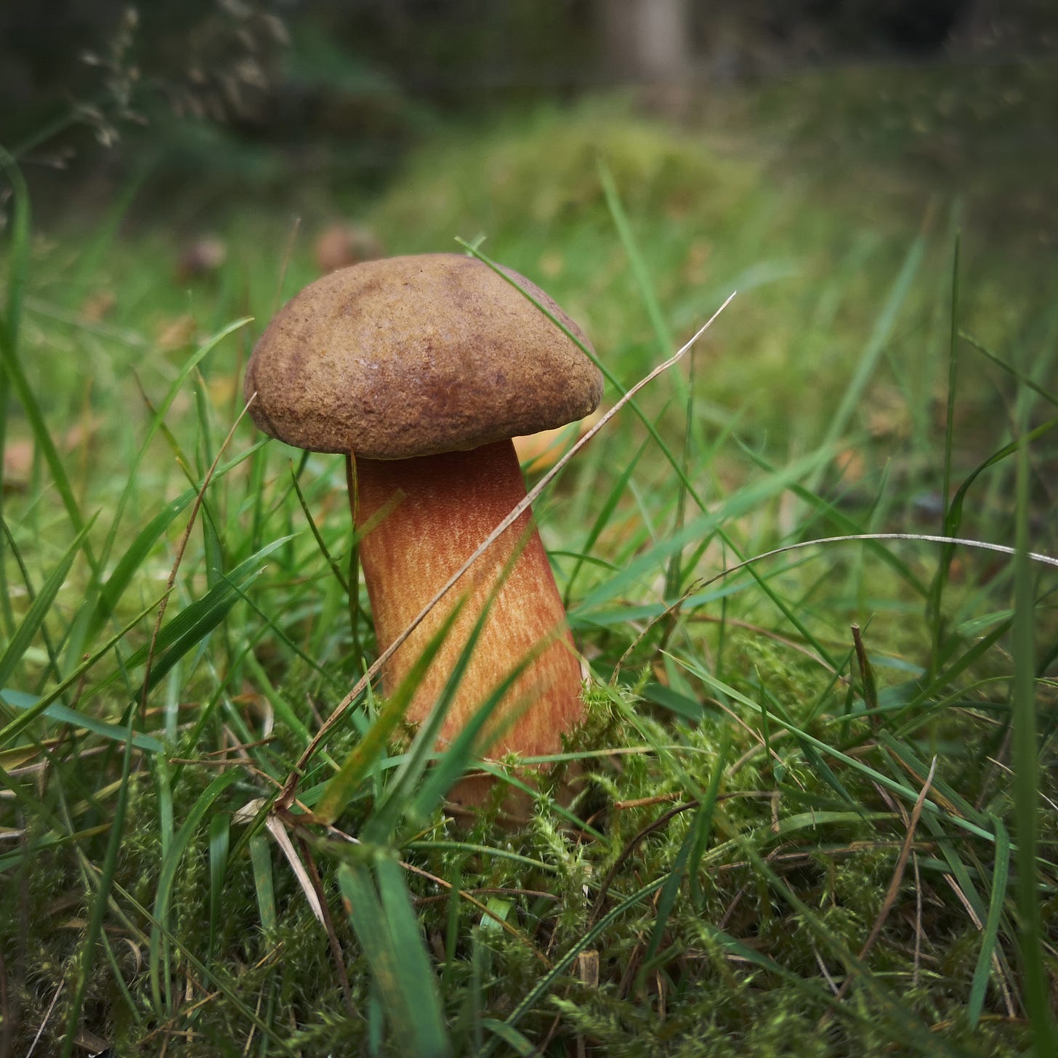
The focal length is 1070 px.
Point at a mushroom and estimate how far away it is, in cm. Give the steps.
Pixel: (439, 470)
Edges: (380, 262), (519, 753)
Apparent size = sqrt((519 - 380)^2 + (753 - 262)^2) = 510 px
Real size ≈ 11.2 cm
Depth = focal length * real size / apparent size = 1070 * 11.2 / 510 = 23.5 cm
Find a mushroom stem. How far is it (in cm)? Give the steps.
Pixel: (515, 607)
Edges: (414, 461), (535, 756)
Apparent size = sqrt((535 - 414)^2 + (756 - 461)^2) = 319 px
Real size ≈ 7.5 cm
Depth = focal length * real size / apparent size = 1070 * 7.5 / 319 = 25.2 cm
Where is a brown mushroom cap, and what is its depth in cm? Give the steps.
Pixel: (416, 362)
Edges: (248, 368), (584, 355)
Apparent size = sqrt((584 - 248)^2 + (368 - 355)^2) = 336 px
Real size ≈ 7.1 cm
Depth = focal length * real size / apparent size = 1070 * 7.1 / 336 = 22.6 cm
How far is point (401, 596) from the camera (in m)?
0.252
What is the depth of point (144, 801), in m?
0.237
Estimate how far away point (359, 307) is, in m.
0.229
